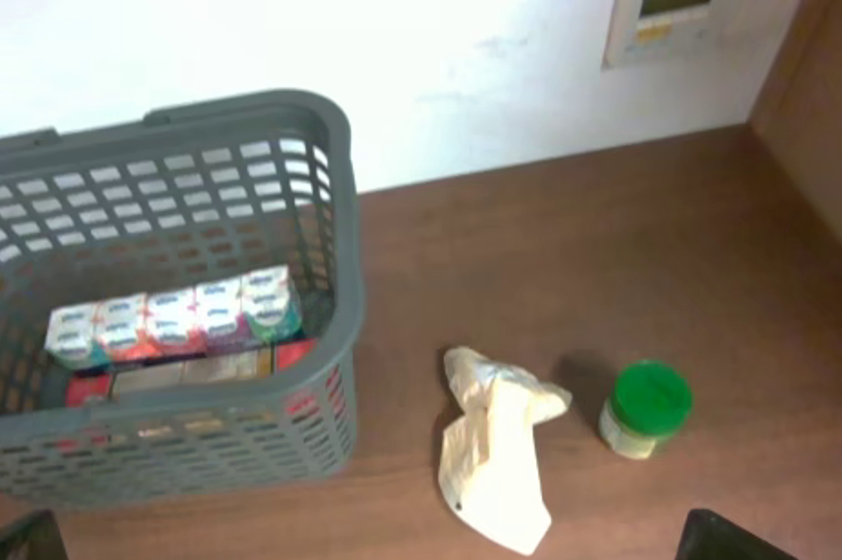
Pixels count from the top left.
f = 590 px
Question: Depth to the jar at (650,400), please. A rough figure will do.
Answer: About 52 centimeters

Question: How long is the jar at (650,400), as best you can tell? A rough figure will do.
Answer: About 10 centimeters

